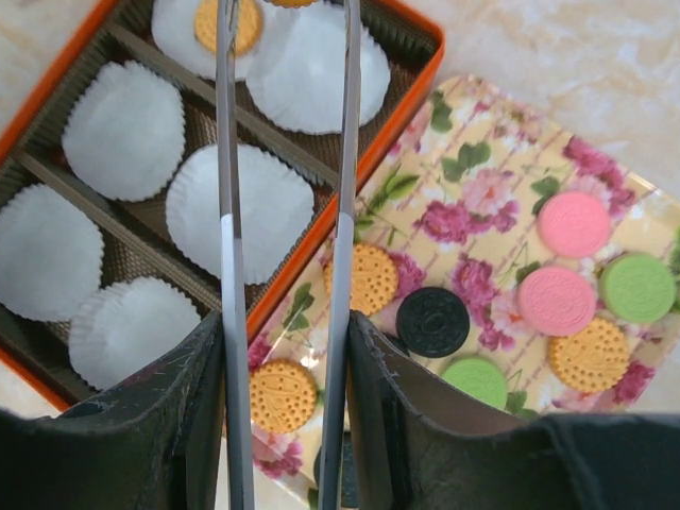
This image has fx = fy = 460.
If this photo were mirrored left-to-right, would the black cookie at (431, 319) then appear to the right of the pink cookie at (556, 296)?
yes
Using only one horizontal arrow key, which one, right or left, walks a crosshair from the orange cookie at (588, 355) onto the black cookie at (431, 319)?
left
